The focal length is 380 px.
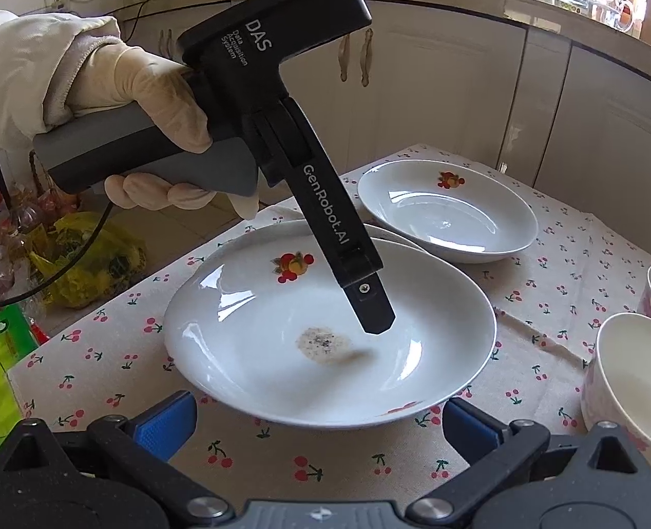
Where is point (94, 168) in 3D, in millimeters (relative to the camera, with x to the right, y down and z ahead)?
(-121, -54, 172)

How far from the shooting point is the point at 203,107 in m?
0.172

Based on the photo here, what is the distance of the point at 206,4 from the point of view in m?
0.970

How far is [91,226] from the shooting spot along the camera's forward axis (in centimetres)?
99.9

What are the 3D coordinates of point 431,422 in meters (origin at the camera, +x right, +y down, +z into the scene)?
(0.061, 0.088, 0.198)

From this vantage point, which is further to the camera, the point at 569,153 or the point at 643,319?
the point at 569,153

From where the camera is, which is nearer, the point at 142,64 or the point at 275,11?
the point at 275,11

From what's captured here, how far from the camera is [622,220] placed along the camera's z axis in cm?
57.2

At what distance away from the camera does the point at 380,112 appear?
83.5 cm

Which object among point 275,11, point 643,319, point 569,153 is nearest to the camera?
point 275,11

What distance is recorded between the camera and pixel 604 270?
335 millimetres

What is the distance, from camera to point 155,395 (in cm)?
20.4

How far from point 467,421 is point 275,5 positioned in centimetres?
16.6

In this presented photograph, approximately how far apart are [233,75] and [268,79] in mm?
15

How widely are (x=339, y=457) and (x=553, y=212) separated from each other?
40.9 cm

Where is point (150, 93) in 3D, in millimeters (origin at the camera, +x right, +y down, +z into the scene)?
(-81, -83, 154)

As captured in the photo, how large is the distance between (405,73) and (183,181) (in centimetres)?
71.1

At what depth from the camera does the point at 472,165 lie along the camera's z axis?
1.653 ft

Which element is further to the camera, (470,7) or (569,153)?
(569,153)

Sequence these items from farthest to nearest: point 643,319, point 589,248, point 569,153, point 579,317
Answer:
point 569,153
point 589,248
point 579,317
point 643,319

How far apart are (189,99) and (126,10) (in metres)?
1.597

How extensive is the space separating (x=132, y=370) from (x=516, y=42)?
76.6 centimetres

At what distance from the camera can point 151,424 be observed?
9.1 cm
